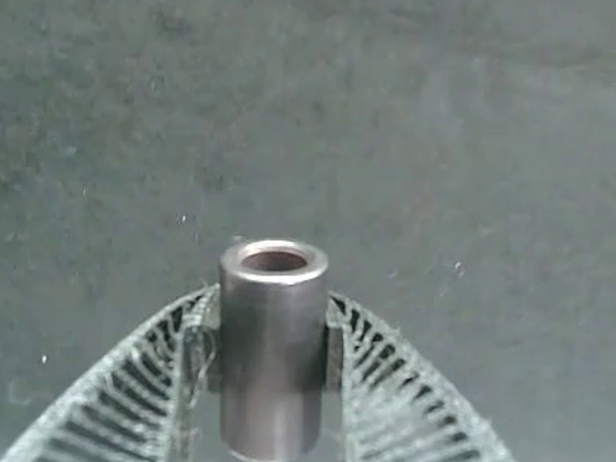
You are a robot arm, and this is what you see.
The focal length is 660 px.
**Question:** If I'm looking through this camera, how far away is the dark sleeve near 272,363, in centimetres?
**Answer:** It's roughly 11.7cm from the lens.

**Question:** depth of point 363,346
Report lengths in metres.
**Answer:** Around 0.112m.

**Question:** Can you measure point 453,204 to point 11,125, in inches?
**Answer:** I'd say 7.2in.

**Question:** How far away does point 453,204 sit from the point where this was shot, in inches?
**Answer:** About 11.2in.

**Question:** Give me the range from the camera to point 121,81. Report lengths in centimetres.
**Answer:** Estimated at 26.8cm.

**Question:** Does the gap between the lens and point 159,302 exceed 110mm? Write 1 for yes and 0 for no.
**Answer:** 1

